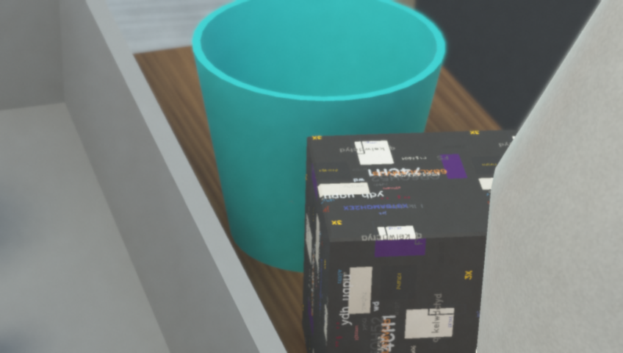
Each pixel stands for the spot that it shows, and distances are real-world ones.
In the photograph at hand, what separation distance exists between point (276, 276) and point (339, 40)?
0.309 feet

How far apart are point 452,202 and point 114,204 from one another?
164 millimetres

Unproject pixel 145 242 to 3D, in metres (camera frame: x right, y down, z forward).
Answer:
(-0.056, 0.022, 0.583)

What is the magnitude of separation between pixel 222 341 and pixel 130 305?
0.355 feet

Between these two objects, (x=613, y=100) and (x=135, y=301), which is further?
(x=135, y=301)

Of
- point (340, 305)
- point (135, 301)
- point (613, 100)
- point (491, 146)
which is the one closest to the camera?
point (613, 100)

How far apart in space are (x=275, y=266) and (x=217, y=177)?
6.7cm

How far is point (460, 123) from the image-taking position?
71.5 centimetres

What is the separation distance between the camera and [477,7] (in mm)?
2554

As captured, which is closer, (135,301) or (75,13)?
(135,301)

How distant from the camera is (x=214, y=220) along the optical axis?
0.50 m

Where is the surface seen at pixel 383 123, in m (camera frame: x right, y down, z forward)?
(0.024, -0.018, 0.580)

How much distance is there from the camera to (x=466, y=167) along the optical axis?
1.755 ft

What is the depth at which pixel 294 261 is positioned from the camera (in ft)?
2.01

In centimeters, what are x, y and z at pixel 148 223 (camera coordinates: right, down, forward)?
(-5.4, 1.5, 57.3)

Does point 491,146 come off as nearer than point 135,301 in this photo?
Yes

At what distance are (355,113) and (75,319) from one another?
11.7 cm

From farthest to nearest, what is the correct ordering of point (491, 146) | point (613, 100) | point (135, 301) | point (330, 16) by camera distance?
1. point (330, 16)
2. point (135, 301)
3. point (491, 146)
4. point (613, 100)

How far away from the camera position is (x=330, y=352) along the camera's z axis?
518 mm

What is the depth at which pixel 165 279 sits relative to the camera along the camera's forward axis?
0.56 metres

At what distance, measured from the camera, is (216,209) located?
2.138 ft

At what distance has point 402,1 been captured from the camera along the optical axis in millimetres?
2939

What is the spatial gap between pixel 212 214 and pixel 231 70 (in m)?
0.14
